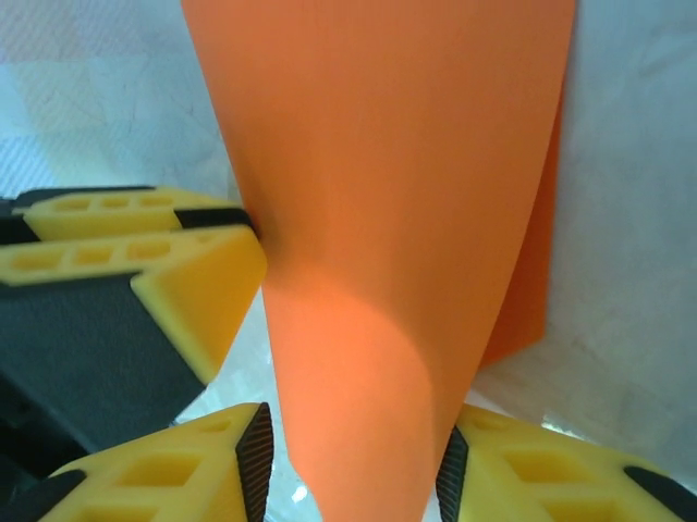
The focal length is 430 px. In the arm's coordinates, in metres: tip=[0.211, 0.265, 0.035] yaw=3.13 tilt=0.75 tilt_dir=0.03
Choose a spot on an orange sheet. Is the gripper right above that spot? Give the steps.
Orange sheet: pixel (386, 124)
Spot straight below the gripper: (412, 370)
Gap right in the picture ≈ -0.013 m
Gap up in the picture ≈ 0.058 m
Picture right, in the arm's axes = (cos(yaw), sin(yaw)) = (cos(3.13), sin(3.13)) = (-1.000, 0.012)
Picture up, in the arm's axes = (-sin(yaw), cos(yaw)) = (-0.012, -1.000)
Move = gap right × picture right + gap up × picture up = -0.013 × (-1.000, 0.012) + 0.058 × (-0.012, -1.000) = (0.012, -0.058) m
Goal = tip + move = (0.211, 0.265) + (0.012, -0.058) = (0.223, 0.207) m
Length of the move = √(0.012² + (-0.058)²) = 0.059 m
Lined up (within 0.02 m)? 0.059 ≥ 0.02, so no
